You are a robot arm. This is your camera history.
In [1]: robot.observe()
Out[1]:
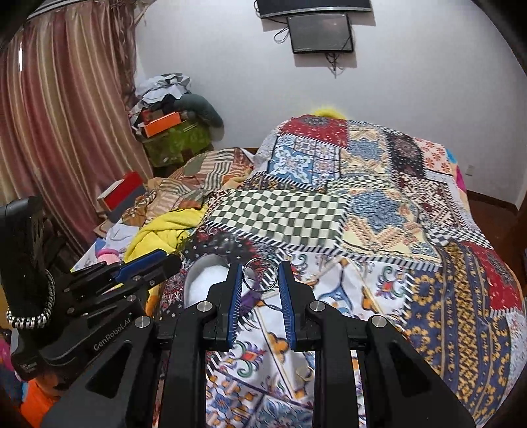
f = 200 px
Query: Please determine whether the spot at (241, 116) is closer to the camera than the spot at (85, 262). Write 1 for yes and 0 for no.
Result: 0
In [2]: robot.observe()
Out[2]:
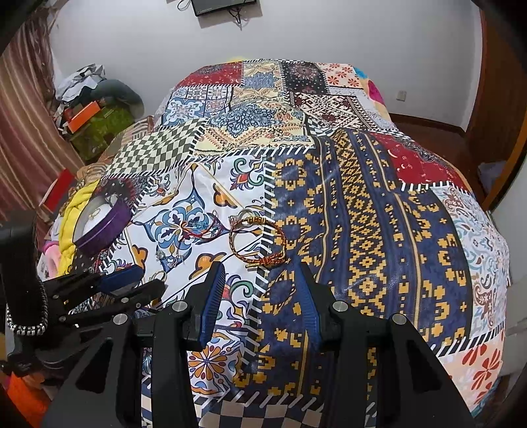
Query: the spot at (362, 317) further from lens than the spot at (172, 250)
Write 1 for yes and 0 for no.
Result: 0
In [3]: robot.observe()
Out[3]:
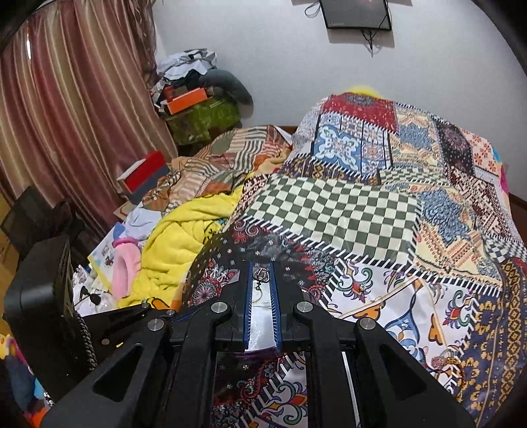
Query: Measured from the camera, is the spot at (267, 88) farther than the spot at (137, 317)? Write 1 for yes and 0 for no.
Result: 1
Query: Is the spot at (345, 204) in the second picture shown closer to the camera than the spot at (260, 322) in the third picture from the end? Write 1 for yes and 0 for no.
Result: 1
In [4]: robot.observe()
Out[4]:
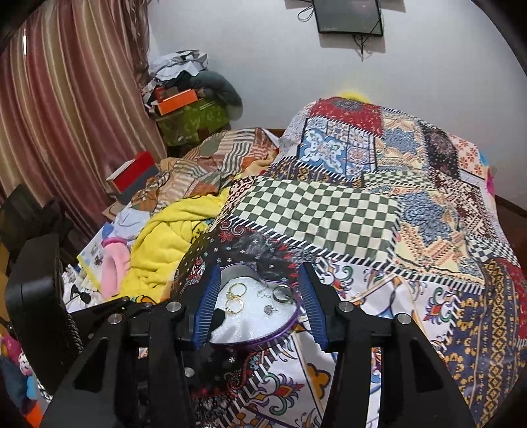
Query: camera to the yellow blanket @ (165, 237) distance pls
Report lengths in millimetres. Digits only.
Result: 403
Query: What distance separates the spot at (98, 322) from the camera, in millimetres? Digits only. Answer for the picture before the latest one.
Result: 112
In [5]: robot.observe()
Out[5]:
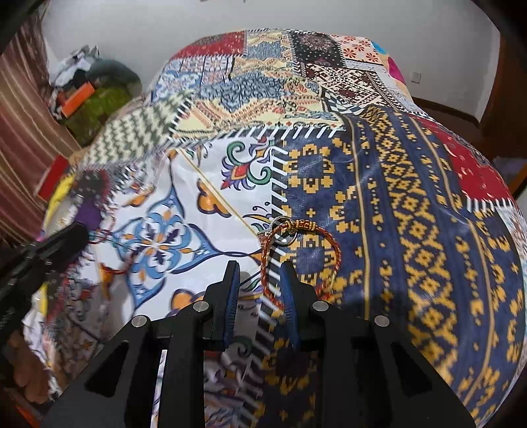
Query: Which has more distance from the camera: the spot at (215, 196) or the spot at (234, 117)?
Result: spot at (234, 117)
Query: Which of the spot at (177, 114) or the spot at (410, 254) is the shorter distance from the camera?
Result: spot at (410, 254)
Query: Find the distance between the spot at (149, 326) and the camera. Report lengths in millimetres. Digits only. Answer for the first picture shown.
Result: 62
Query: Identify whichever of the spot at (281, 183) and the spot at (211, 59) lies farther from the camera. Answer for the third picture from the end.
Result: spot at (211, 59)
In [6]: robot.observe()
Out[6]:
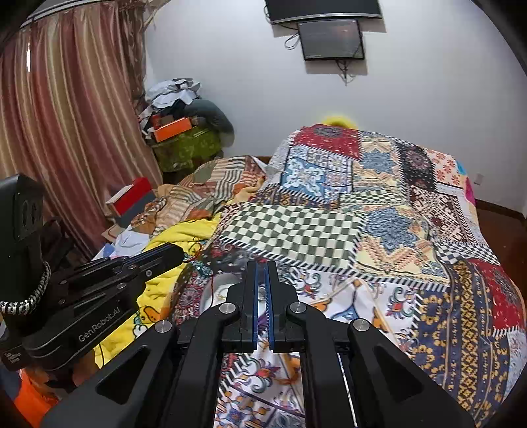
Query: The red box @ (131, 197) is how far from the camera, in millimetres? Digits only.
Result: 1002
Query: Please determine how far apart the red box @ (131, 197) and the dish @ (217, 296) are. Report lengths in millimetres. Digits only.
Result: 1015
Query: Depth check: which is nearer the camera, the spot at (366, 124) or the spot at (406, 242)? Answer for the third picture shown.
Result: spot at (406, 242)
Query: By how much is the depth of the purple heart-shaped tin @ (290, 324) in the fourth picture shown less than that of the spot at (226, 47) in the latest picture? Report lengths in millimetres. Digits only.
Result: 988
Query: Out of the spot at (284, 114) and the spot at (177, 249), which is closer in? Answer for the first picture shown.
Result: spot at (177, 249)
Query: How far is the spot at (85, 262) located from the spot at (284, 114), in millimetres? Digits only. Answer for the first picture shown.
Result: 1567
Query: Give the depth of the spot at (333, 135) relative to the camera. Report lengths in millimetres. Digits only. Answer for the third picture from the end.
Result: 514
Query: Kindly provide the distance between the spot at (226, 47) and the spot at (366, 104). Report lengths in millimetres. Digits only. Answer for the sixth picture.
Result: 1127
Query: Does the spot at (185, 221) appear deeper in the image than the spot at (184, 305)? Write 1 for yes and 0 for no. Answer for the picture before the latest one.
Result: 1
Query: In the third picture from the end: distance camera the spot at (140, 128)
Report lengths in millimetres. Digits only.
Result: 1365
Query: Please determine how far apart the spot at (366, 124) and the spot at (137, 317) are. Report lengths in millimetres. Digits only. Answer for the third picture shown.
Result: 649
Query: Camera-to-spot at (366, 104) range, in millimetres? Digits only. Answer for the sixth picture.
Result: 1068
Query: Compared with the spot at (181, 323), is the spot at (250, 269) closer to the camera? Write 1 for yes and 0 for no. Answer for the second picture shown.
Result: 0
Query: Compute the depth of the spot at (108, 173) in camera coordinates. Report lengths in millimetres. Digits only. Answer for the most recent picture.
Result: 1358
